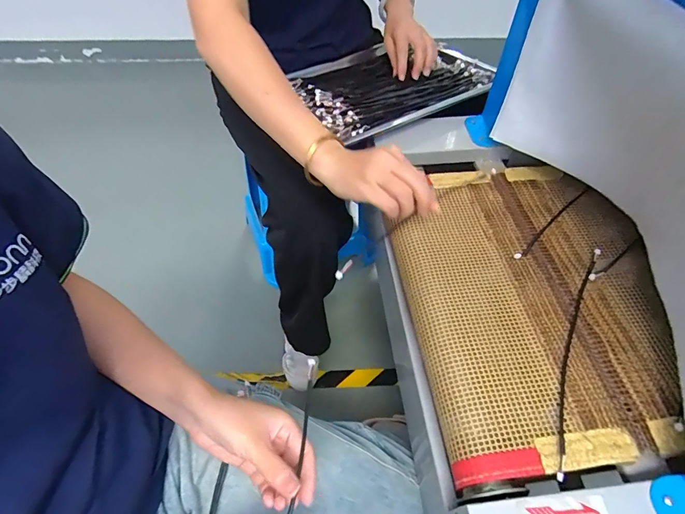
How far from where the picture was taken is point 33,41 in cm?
189.3

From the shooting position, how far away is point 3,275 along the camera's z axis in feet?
0.850

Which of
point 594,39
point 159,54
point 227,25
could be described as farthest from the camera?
point 159,54

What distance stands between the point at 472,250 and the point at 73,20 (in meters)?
2.327

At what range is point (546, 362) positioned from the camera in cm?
40.9

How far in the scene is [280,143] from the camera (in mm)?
505

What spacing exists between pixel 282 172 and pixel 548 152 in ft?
1.269

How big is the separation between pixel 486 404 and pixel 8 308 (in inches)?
15.81

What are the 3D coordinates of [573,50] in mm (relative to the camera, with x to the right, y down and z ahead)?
(260, -232, 443)

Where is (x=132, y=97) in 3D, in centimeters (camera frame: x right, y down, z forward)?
(-106.3, -81.1, 200.0)

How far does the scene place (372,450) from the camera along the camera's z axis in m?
0.505

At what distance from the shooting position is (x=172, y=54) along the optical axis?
1.904m

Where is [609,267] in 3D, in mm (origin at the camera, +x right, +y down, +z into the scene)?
(326, 12, 483)

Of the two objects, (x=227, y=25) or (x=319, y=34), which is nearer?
(x=227, y=25)

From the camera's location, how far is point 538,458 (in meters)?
0.355

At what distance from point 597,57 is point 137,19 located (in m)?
2.167

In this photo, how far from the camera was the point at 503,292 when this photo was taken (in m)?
0.463

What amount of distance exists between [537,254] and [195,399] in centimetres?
42.0

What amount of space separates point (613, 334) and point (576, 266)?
0.091m

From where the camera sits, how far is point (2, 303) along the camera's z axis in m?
0.261

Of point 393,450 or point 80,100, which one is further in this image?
point 80,100

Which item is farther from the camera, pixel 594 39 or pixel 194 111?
pixel 194 111

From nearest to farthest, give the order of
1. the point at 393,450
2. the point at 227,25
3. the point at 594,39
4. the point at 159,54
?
the point at 594,39, the point at 227,25, the point at 393,450, the point at 159,54
